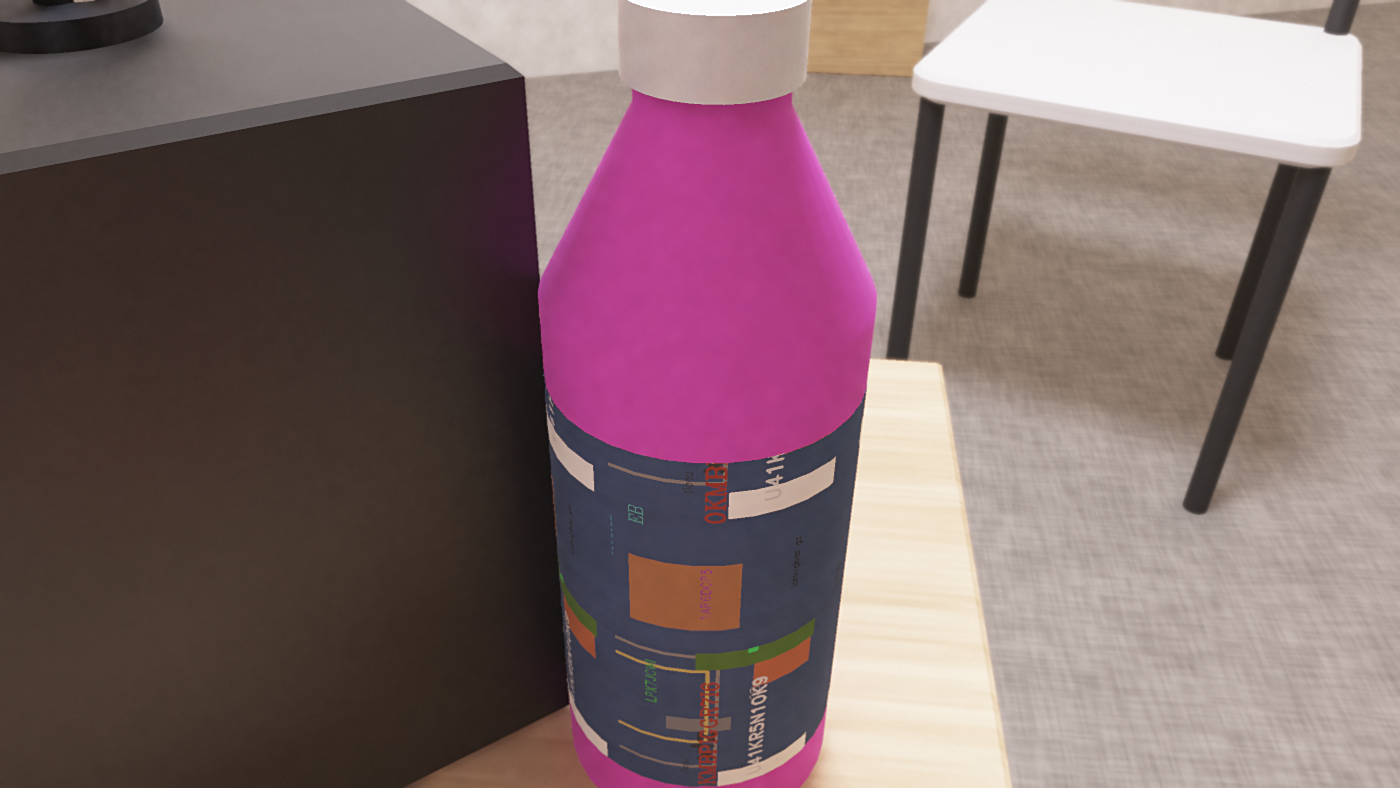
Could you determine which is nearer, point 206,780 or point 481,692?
point 206,780

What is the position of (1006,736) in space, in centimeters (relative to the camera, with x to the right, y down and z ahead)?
(28.5, 31.9, 101.4)

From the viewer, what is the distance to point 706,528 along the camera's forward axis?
0.189 metres

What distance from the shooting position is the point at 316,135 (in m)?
0.162

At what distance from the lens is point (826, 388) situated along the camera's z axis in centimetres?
18.1

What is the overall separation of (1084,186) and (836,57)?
75.5 centimetres

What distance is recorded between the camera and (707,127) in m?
0.166

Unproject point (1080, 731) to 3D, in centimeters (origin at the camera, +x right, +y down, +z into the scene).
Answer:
(35.6, 31.6, 102.0)

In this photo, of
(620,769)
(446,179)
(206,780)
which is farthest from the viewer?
(620,769)

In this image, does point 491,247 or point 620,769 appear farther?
point 620,769

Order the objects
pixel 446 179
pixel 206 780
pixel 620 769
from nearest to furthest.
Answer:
pixel 446 179 → pixel 206 780 → pixel 620 769

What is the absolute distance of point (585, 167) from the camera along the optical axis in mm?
2101

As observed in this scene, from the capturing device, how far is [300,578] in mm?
200

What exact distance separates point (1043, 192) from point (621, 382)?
2.008 metres

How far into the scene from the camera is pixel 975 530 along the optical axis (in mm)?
1251

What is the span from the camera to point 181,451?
175 mm

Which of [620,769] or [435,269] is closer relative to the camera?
[435,269]

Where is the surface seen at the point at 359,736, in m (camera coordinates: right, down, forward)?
(-0.071, 0.072, 0.228)

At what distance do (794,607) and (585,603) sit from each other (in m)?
0.041

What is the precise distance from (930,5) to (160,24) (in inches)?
110.34

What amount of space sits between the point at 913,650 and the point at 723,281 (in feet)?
0.490

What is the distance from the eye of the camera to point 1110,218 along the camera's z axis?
1948 mm

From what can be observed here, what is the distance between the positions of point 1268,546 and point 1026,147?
119.4 centimetres
